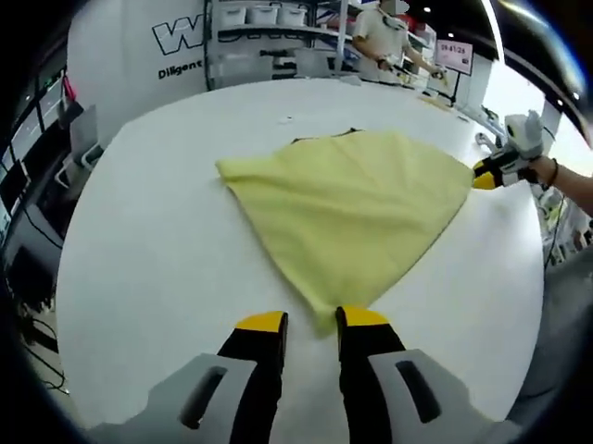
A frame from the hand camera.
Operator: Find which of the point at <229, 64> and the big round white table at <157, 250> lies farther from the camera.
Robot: point at <229, 64>
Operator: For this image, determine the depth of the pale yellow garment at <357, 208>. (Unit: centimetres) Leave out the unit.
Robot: 18.0
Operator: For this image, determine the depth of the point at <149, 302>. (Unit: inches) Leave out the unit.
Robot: 4.5
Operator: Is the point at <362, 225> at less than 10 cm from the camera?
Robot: nope
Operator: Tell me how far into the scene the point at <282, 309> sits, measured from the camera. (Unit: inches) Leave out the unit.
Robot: 5.0
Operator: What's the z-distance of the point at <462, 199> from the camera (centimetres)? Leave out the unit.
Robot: 21.9
